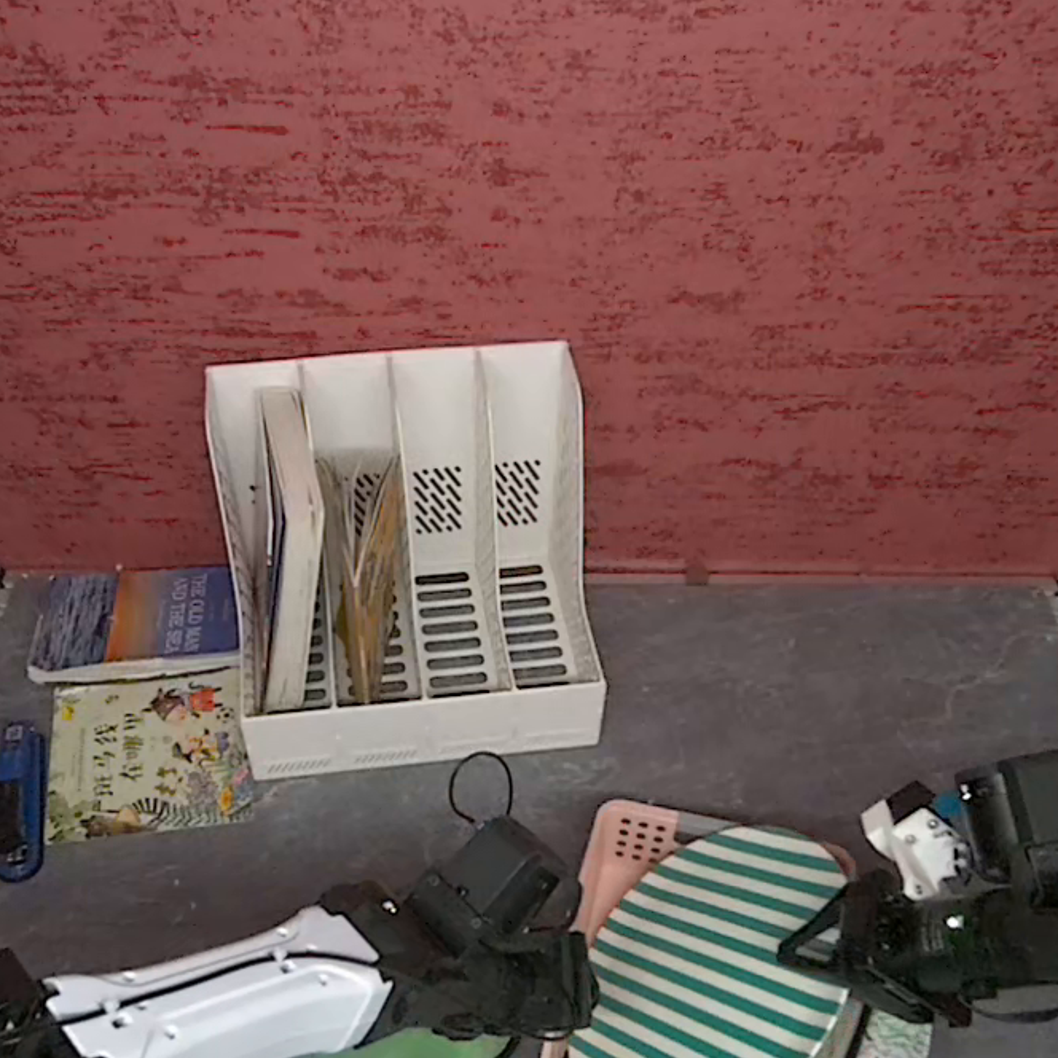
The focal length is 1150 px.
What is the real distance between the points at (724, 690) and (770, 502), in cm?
20.8
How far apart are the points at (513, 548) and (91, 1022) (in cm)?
82.1
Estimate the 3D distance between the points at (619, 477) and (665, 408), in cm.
9.0
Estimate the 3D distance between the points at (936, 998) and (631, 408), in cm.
62.7
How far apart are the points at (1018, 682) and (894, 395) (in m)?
0.319
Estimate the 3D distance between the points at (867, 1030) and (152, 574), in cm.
82.7
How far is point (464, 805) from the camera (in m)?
1.050
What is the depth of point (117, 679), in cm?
113.7
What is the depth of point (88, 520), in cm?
121.3
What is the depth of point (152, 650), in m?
1.149
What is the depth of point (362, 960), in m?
0.596
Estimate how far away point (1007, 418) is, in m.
1.114
